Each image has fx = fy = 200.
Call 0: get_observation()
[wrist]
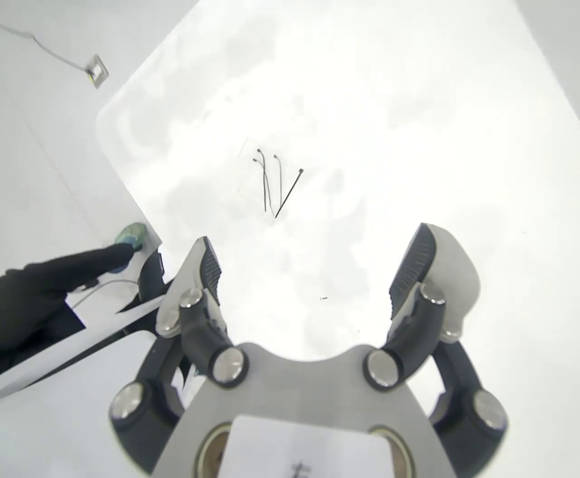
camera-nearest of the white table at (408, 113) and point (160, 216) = white table at (408, 113)
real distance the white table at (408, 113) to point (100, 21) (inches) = 69.9
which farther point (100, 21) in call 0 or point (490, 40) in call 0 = point (100, 21) in call 0
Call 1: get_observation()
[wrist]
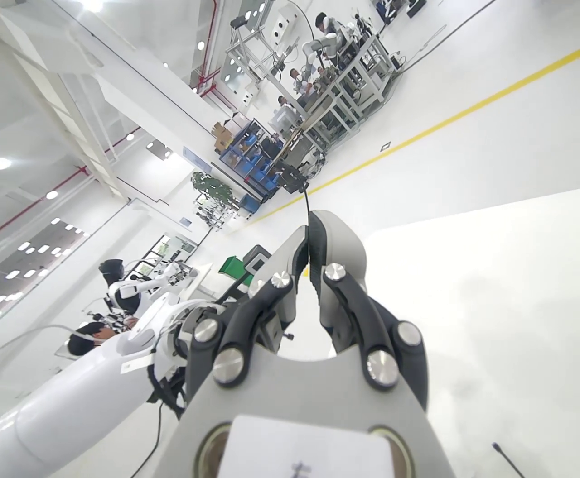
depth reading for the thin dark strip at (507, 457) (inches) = 7.8
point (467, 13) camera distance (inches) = 114.9
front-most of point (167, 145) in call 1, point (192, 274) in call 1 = point (192, 274) in call 1
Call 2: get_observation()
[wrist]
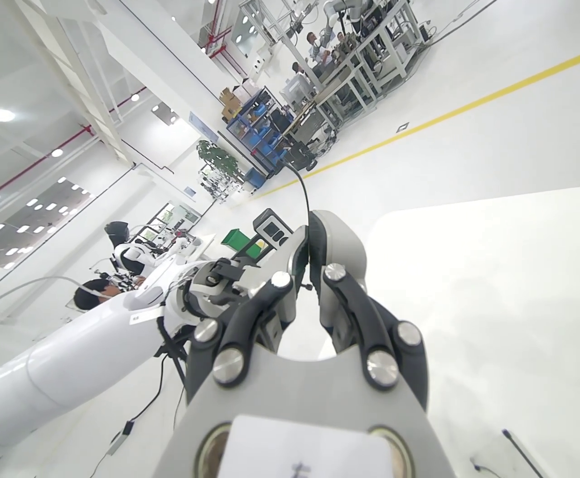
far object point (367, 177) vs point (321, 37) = point (321, 37)
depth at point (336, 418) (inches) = 1.9
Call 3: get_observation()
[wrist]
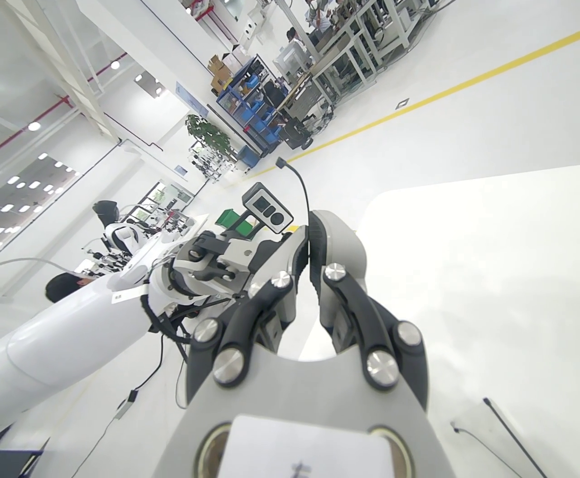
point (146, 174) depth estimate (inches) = 227.4
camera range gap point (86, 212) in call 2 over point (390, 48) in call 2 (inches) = 95.1
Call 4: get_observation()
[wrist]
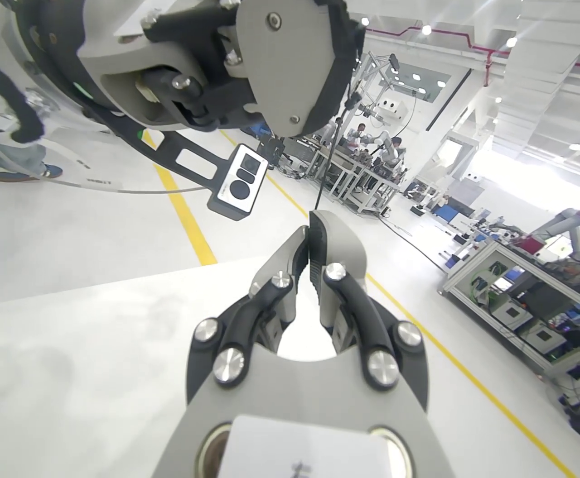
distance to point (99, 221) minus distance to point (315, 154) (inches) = -112.2
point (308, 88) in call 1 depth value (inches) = 144.1
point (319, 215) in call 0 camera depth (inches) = 12.2
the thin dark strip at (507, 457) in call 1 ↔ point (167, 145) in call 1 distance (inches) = 235.9
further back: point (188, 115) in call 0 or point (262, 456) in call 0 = point (188, 115) in call 0
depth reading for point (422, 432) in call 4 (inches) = 1.8
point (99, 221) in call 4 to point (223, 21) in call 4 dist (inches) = 62.4
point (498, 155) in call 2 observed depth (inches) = 48.9
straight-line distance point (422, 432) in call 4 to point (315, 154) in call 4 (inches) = 165.8
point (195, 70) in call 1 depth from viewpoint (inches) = 233.8
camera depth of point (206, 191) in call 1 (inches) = 212.2
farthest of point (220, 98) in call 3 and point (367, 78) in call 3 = point (220, 98) in call 3
